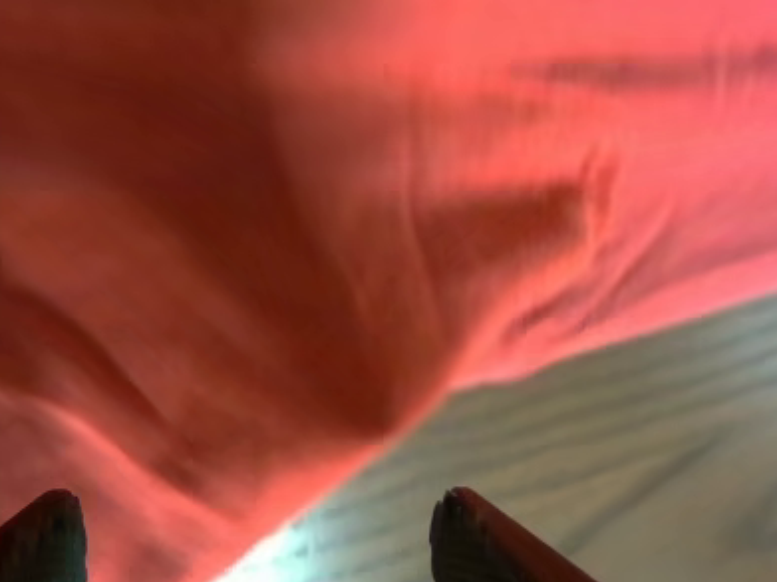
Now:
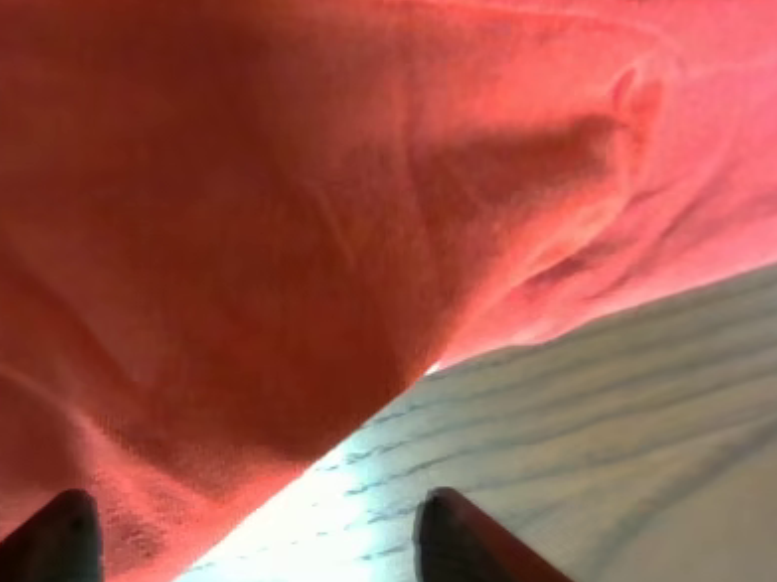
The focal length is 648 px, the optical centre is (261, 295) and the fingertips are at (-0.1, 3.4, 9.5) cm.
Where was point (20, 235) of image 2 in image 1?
[42, 267]
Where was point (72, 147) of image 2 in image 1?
[103, 189]
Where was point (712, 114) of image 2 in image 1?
[660, 184]
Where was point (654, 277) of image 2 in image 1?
[609, 323]
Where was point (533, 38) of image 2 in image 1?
[521, 115]
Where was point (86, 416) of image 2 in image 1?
[111, 445]
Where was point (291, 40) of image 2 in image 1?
[314, 105]
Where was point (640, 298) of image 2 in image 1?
[597, 342]
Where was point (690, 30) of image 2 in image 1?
[646, 114]
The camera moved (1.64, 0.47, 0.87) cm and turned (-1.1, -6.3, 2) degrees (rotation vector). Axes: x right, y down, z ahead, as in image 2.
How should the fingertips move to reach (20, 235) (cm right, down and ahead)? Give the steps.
Match in image 1: (42, 267)
Lens distortion: small
With the camera's turn undone = (42, 267) rotated by (1.1, 6.3, -2) degrees = (118, 262)
Disparity in x = 118 - 20 = 98 px
Pixels from centre = 118 - 261 = -143 px
Depth = (focal length × move right - pixels from centre × move ahead) / disparity = (648 × 1.64 - (-143) × 0.87) / 98 = (1062.72 - (-124.41)) / 98 = 1187.13 / 98 = 12.1 cm
Right of the camera = (x - centre x) × depth / focal length = (20 - 261) × 12.1 / 648 = -4.5 cm
Down from the camera = (y - centre y) × depth / focal length = (235 - 295) × 12.1 / 648 = -1.1 cm
Offset = (right, down, depth) - fingertips = (-4.5, -1.1, 12.1) - (-0.1, 3.4, 9.5) = (-4.4, -4.5, 2.6) cm
Between the fingers? no
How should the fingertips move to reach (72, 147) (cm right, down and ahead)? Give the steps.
Match in image 1: (103, 189)
Lens distortion: small
With the camera's turn undone = (103, 189) rotated by (1.1, 6.3, -2) degrees = (173, 183)
Disparity in x = 173 - 72 = 101 px
Pixels from centre = 173 - 261 = -88 px
Depth = (focal length × move right - pixels from centre × move ahead) / disparity = (648 × 1.64 - (-88) × 0.87) / 101 = (1062.72 - (-76.56)) / 101 = 1139.28 / 101 = 11.3 cm
Right of the camera = (x - centre x) × depth / focal length = (72 - 261) × 11.3 / 648 = -3.3 cm
Down from the camera = (y - centre y) × depth / focal length = (147 - 295) × 11.3 / 648 = -2.6 cm
Offset = (right, down, depth) - fingertips = (-3.3, -2.6, 11.3) - (-0.1, 3.4, 9.5) = (-3.2, -6.0, 1.8) cm
Between the fingers? no
